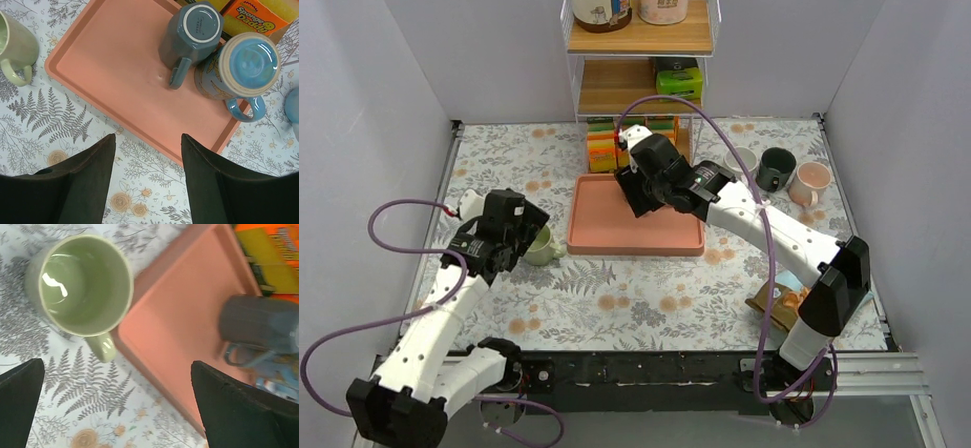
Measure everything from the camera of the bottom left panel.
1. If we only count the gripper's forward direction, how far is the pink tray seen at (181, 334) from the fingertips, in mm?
162mm
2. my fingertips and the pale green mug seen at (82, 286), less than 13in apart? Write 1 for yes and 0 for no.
1
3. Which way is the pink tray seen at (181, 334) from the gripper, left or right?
right
